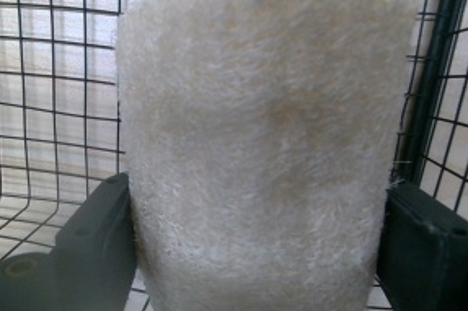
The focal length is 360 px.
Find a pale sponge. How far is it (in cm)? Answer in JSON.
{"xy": [261, 57], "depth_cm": 5.4}
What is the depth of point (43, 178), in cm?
15.0
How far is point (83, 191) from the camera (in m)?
0.15
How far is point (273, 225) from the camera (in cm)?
6.5
